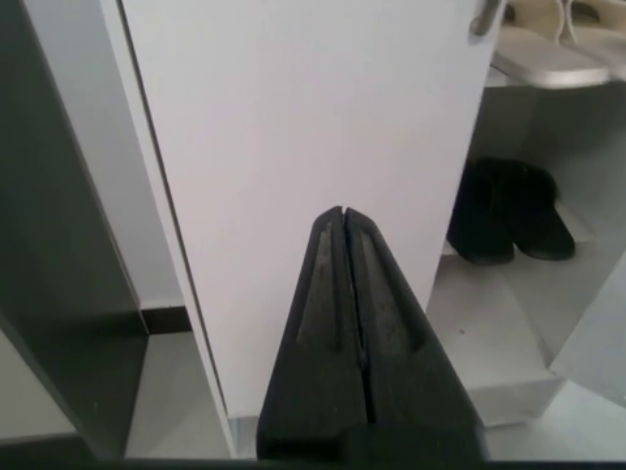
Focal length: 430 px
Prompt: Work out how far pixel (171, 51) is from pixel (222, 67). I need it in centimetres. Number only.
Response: 3.1

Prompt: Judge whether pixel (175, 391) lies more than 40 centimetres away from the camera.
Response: Yep.

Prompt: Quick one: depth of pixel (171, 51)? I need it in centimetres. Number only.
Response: 25.9

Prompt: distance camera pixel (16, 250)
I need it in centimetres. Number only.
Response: 41.1

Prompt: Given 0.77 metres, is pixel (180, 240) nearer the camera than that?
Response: Yep.

